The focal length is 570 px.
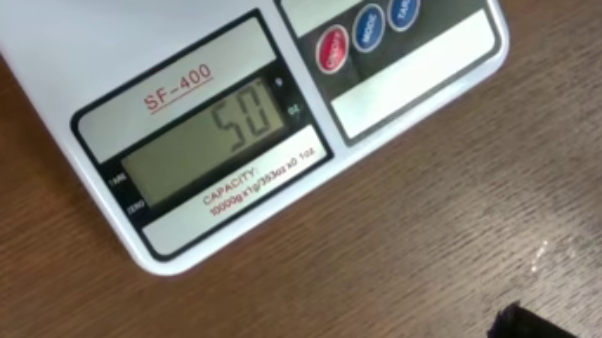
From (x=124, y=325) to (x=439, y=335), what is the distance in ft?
0.39

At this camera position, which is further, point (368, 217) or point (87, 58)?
point (368, 217)

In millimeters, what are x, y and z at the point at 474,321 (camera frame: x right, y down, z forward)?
(66, 59, 232)

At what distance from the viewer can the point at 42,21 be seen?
153 mm

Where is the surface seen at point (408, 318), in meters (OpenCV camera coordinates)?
(0.040, 0.056, 0.223)

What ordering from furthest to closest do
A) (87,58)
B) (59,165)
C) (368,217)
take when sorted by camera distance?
(368,217)
(59,165)
(87,58)

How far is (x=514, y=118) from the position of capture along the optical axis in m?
0.23

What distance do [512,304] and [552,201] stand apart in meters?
0.04

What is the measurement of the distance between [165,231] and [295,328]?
2.56 inches

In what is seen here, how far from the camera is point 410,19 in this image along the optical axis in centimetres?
19.2

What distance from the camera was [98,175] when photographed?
167mm

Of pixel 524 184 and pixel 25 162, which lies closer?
pixel 25 162

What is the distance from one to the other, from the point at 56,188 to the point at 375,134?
109 millimetres

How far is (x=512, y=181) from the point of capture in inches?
9.10

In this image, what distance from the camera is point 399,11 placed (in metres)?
0.19

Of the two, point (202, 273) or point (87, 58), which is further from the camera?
point (202, 273)

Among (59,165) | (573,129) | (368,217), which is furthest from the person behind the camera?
(573,129)

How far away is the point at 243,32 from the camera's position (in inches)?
6.80

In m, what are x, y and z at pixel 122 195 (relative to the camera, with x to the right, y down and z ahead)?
(-0.055, 0.008, 0.170)

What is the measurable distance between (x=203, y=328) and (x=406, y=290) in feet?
0.26

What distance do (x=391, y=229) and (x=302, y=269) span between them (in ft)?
0.12

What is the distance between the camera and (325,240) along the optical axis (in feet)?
0.69

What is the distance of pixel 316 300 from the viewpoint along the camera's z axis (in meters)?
0.21
